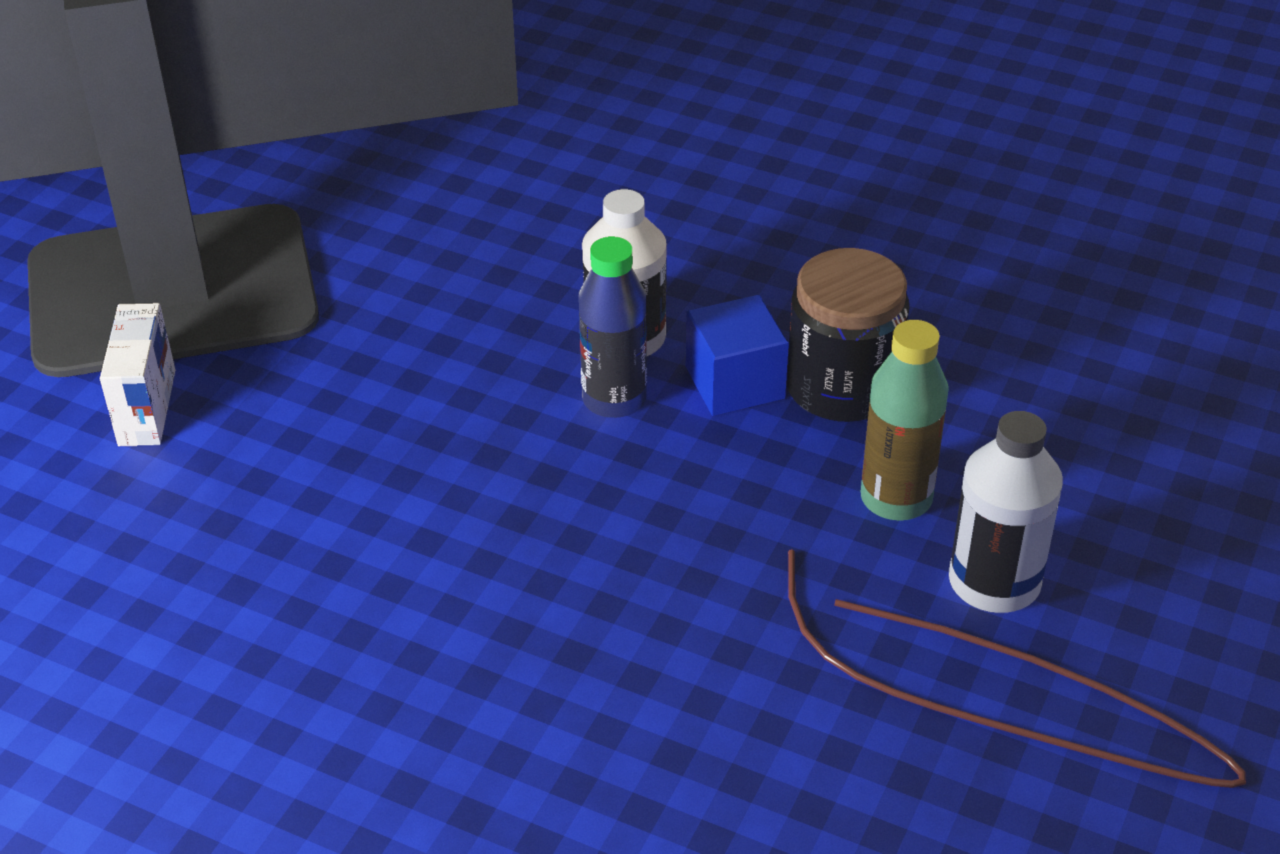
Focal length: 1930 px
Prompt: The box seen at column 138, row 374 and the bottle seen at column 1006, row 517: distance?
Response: 0.61 meters or so.

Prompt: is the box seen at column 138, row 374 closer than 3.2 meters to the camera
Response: Yes.

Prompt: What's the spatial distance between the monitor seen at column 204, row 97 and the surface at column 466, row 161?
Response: Roughly 0.30 meters in a straight line.

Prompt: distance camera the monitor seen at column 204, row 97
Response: It's about 1.43 meters away.

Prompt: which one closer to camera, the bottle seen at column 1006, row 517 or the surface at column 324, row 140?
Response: The bottle seen at column 1006, row 517 is in front.

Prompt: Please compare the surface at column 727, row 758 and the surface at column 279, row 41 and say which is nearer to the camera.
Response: The surface at column 727, row 758, by the look of it.

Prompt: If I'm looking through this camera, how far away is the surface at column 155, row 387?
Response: It's roughly 1.41 meters from the lens.

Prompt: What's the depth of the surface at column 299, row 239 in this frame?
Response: 1.57 meters, roughly.

